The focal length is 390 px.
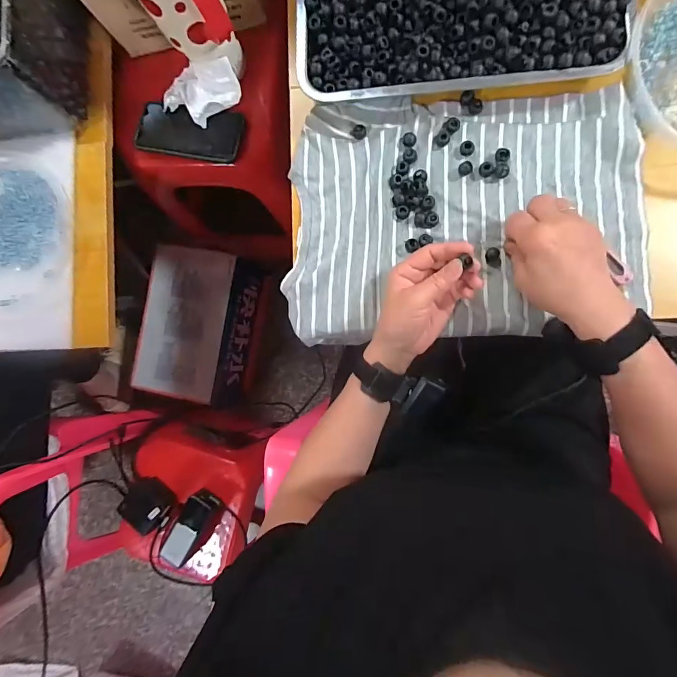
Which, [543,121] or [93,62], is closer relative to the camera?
[543,121]

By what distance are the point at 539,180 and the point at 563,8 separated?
0.517 ft

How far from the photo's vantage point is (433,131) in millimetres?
444

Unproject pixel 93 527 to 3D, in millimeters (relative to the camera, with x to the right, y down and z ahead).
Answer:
(-673, 519, 1076)

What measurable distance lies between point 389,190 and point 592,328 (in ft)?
0.836

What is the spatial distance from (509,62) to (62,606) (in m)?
1.502

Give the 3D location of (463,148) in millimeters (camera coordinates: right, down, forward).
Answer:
(139, -212, 437)

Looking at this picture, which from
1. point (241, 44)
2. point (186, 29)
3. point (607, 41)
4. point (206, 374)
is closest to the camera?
point (607, 41)

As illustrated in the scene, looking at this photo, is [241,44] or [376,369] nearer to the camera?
[376,369]

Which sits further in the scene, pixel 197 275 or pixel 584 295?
pixel 197 275

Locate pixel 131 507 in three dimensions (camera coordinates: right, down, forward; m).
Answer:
(-0.384, 0.313, 0.727)

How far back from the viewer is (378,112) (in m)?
0.460

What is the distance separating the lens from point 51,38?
524 millimetres

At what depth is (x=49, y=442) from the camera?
719 mm

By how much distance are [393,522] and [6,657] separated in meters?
1.308

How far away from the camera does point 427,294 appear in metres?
0.387

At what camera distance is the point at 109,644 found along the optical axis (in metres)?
1.039

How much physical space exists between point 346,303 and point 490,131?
9.84 inches

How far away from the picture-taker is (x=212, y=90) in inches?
22.00

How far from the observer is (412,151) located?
0.445 meters

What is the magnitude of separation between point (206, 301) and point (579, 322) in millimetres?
709

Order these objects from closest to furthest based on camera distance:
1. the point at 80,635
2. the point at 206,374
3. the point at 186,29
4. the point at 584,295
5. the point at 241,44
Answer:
the point at 584,295 → the point at 186,29 → the point at 241,44 → the point at 206,374 → the point at 80,635

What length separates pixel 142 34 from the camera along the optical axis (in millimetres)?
585
